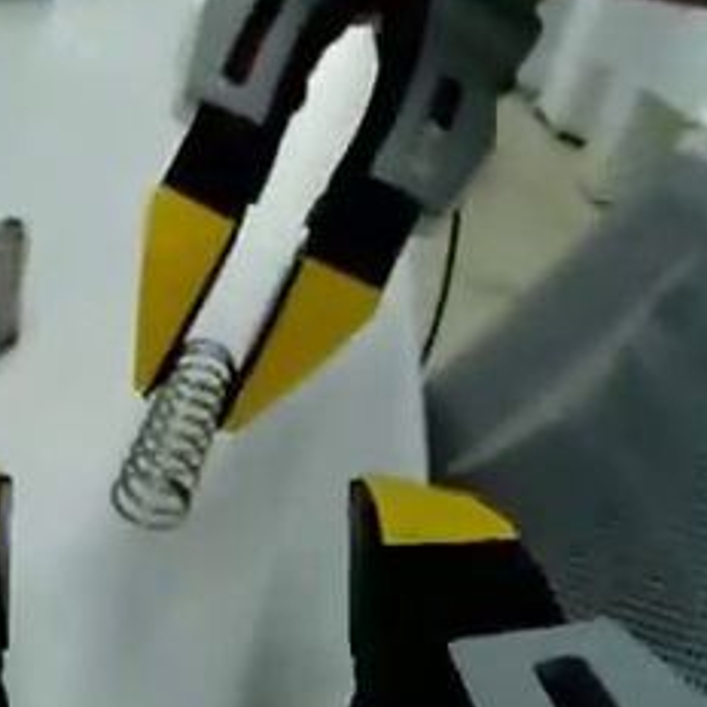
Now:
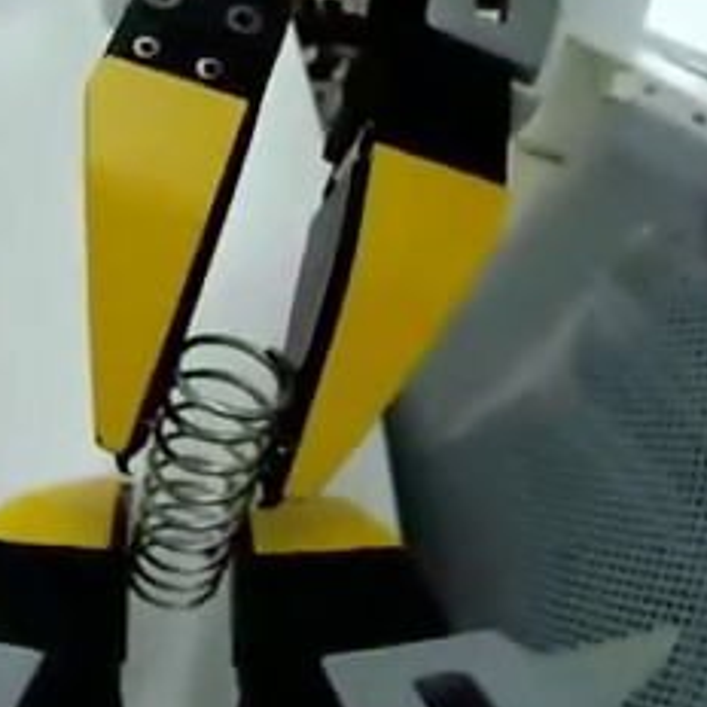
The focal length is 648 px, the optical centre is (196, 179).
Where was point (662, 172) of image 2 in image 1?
[704, 214]
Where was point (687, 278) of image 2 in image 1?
out of view
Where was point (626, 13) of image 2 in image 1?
[701, 71]
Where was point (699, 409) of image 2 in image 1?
out of view
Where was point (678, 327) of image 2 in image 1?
[702, 355]
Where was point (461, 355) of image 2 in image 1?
[506, 365]
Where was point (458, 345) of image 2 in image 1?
[504, 357]
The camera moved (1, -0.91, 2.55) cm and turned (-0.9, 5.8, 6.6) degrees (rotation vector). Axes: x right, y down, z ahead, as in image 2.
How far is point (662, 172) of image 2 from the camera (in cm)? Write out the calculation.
Match in image 1: (704, 214)
Lens distortion: too large to triangulate
Estimated depth ≈ 19.3 cm
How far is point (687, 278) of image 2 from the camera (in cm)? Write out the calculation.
Match in image 1: out of view, so can't triangulate
Estimated depth ≈ 17.0 cm
